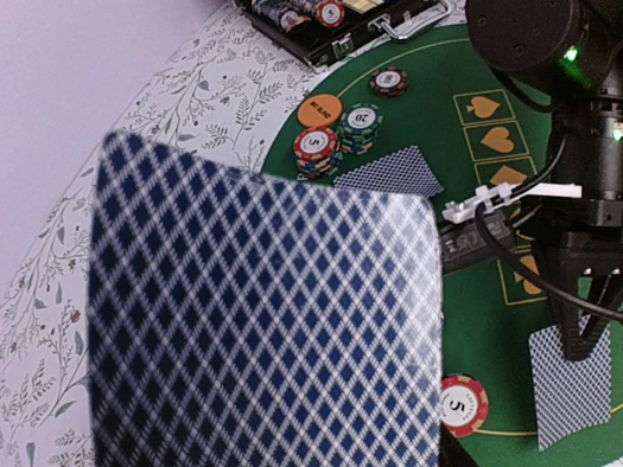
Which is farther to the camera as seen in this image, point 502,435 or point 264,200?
point 502,435

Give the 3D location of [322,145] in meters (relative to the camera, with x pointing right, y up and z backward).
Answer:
(0.010, 0.080, -0.359)

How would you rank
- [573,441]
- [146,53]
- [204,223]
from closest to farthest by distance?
[204,223] < [573,441] < [146,53]

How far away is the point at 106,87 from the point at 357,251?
592mm

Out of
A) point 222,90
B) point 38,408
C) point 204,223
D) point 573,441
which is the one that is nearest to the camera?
point 204,223

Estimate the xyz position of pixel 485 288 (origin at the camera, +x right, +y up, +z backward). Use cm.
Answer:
(13.2, -4.2, -28.7)

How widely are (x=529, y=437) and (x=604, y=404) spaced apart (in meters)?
0.06

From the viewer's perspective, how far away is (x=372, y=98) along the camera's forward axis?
0.41 metres

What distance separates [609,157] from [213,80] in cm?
48.7

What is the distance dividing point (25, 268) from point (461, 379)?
0.55 meters

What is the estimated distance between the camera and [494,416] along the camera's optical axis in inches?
9.56

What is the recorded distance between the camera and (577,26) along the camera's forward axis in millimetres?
124

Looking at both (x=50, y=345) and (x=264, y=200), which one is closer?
(x=264, y=200)

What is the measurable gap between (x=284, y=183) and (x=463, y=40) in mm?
457

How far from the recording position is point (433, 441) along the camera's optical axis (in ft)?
0.22

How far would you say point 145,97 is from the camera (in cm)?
55.5

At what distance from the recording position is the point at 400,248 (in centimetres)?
6.9

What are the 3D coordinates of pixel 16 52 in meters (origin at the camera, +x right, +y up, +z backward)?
(-0.376, 0.227, -0.383)

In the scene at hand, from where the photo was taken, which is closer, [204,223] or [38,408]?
[204,223]

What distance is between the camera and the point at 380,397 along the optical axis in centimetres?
6.3

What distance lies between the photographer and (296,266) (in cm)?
6.0

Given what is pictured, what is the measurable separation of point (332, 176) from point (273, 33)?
0.812 ft

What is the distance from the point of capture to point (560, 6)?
0.12 m
